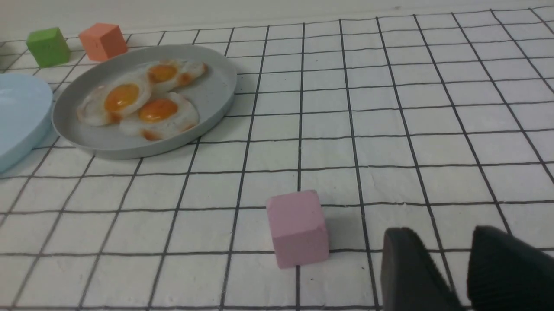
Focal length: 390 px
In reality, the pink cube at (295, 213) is 3.3 cm wide.
